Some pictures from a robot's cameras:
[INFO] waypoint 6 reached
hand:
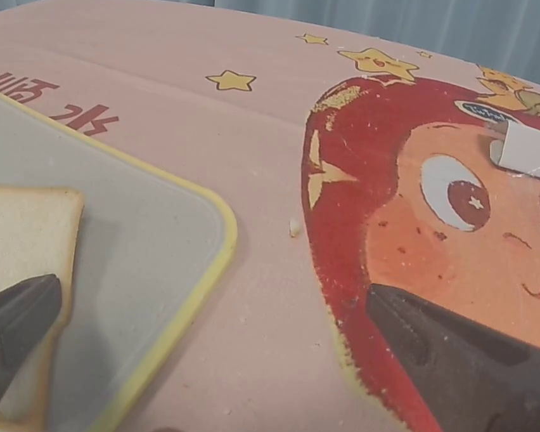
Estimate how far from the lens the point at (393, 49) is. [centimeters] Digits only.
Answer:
34.0
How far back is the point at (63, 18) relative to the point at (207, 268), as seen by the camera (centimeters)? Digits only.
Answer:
18.8
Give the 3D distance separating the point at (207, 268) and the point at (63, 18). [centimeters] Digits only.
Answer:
39.1
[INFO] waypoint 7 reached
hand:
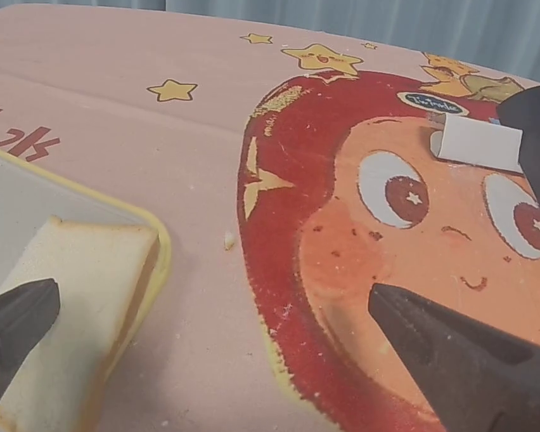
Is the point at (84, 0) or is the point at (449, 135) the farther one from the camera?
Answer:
point at (84, 0)
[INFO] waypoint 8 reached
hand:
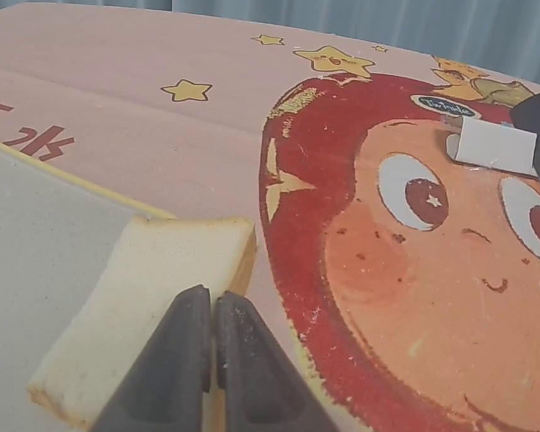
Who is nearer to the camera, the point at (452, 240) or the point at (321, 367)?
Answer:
point at (321, 367)
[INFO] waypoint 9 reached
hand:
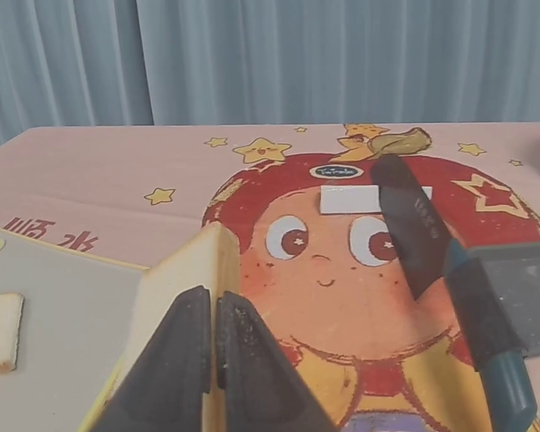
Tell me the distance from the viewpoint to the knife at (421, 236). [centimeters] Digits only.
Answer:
25.4
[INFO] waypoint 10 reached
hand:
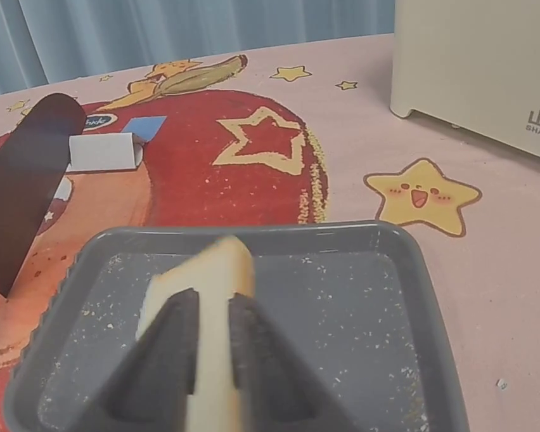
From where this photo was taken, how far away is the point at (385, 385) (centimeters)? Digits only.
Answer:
11.3
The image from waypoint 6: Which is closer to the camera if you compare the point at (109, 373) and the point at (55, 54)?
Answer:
point at (109, 373)
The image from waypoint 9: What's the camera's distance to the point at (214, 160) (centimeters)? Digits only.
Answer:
45.4
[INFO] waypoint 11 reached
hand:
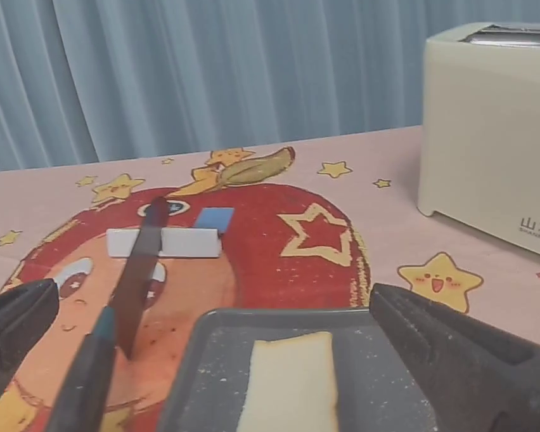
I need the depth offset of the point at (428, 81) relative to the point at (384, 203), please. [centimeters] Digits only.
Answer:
-9.6
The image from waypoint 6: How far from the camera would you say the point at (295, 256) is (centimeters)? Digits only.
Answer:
12.9
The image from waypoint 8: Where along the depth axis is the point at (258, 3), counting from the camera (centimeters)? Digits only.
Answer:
76.8
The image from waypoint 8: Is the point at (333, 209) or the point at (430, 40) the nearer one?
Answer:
point at (333, 209)
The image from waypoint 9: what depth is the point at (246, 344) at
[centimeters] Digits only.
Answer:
7.8
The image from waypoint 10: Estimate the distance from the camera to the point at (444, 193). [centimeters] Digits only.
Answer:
17.5
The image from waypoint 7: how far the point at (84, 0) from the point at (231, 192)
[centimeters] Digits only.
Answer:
109.6
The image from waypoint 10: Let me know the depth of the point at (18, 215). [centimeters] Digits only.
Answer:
15.4
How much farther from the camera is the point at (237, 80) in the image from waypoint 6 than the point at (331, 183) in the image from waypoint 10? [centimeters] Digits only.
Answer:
3.4
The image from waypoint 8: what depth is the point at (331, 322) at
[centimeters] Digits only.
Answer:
12.1
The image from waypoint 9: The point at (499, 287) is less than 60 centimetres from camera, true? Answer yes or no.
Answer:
yes
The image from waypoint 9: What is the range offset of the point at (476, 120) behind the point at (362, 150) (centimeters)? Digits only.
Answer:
57.0
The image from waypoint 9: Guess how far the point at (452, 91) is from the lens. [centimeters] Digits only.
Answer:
95.3
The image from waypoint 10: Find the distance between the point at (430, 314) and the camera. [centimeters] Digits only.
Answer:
11.8
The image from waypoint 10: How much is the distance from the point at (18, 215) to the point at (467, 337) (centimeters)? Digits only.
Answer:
22.1
